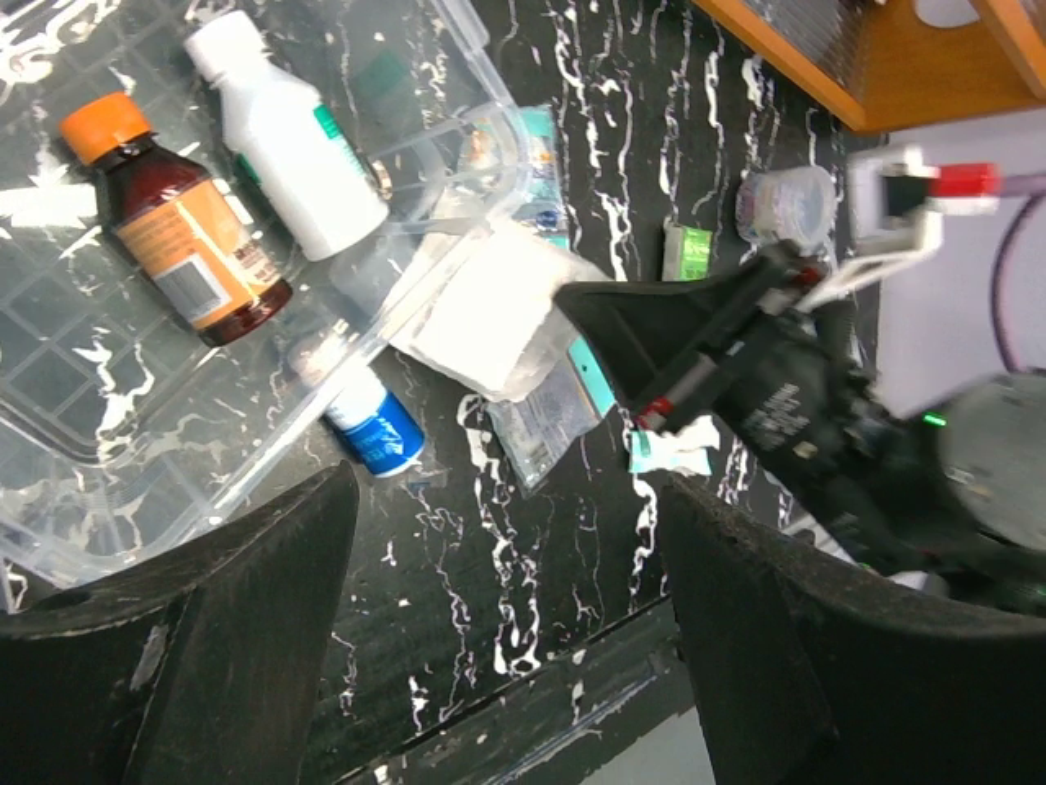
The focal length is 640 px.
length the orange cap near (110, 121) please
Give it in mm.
28 millimetres.
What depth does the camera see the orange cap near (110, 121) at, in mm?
234 millimetres.
